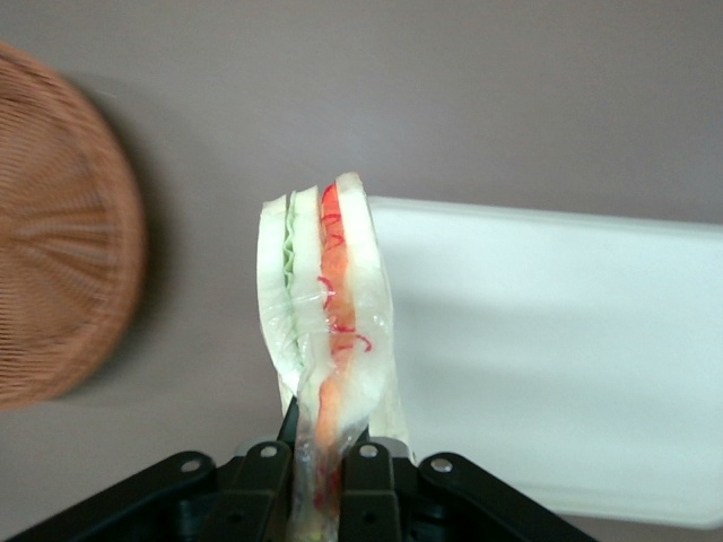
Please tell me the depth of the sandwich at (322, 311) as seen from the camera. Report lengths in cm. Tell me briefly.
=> The sandwich at (322, 311) sits 15.2 cm from the camera.
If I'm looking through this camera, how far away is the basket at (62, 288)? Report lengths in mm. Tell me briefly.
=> The z-distance from the camera to the basket at (62, 288) is 380 mm.
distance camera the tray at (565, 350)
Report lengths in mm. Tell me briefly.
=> The tray at (565, 350) has a depth from the camera of 382 mm.
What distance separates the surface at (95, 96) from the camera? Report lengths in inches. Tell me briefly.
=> The camera is separated from the surface at (95, 96) by 14.6 in.
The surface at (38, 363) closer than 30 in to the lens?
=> yes
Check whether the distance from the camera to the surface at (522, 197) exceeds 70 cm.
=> no
